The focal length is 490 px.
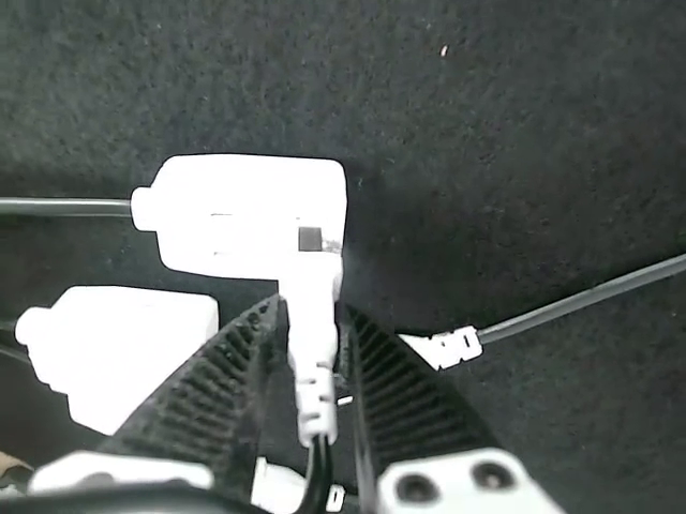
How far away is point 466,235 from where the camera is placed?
0.144 m

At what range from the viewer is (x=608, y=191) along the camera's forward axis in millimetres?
136

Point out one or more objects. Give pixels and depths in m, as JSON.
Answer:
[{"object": "plug", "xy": [310, 363], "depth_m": 0.120}, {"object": "socket", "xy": [245, 218], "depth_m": 0.131}]

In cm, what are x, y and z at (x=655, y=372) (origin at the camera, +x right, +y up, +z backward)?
(10.9, -4.2, -16.7)

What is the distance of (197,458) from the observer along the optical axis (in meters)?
0.080

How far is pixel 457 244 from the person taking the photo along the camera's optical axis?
14.6cm

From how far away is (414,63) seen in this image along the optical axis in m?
0.121

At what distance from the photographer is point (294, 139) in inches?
5.19

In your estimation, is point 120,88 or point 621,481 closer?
point 120,88

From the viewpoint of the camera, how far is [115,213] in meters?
0.143

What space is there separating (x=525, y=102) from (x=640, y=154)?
0.036 metres

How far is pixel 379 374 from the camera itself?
10.3cm

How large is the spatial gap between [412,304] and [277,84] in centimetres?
7.9

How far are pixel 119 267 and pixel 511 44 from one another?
12.8 cm

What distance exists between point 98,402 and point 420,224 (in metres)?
0.117

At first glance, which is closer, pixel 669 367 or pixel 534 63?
pixel 534 63

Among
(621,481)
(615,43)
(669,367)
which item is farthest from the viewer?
(621,481)

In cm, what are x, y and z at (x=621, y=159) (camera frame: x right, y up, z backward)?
(7.7, 2.4, -13.2)
